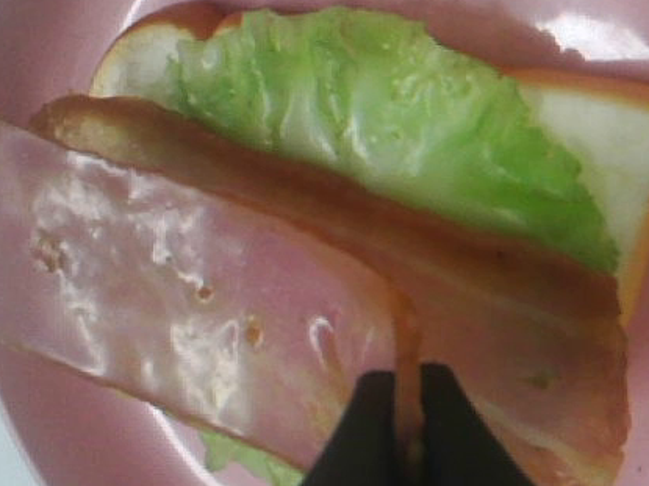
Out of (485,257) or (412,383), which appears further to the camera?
(485,257)

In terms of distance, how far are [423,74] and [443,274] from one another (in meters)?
0.036

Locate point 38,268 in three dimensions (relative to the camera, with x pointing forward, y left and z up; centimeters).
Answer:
(15.3, 5.3, -0.5)

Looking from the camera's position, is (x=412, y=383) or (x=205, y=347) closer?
(x=412, y=383)

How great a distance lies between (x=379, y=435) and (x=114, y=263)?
71 millimetres

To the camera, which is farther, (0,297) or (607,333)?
(0,297)

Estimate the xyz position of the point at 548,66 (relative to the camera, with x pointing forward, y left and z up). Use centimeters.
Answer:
(15.2, -4.5, 3.5)

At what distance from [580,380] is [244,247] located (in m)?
0.064

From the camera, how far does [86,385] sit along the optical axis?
0.221 metres

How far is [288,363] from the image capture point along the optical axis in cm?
13.4

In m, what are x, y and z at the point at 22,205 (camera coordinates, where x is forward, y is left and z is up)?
(0.153, 0.056, 0.007)

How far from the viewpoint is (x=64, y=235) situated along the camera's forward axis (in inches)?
5.88

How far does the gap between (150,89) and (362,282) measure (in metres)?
0.073

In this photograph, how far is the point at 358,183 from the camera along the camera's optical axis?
0.150 metres

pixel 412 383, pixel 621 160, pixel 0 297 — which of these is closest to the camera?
pixel 412 383

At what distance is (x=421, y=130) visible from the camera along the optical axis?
142mm

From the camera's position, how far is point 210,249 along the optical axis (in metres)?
0.138

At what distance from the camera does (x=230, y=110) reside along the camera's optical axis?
0.161 metres

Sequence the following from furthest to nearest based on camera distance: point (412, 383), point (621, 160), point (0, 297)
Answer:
point (0, 297)
point (621, 160)
point (412, 383)

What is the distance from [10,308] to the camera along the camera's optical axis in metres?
0.157

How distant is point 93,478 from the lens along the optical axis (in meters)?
0.217

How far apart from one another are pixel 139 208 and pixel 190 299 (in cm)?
1.9

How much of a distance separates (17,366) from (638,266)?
0.158 meters
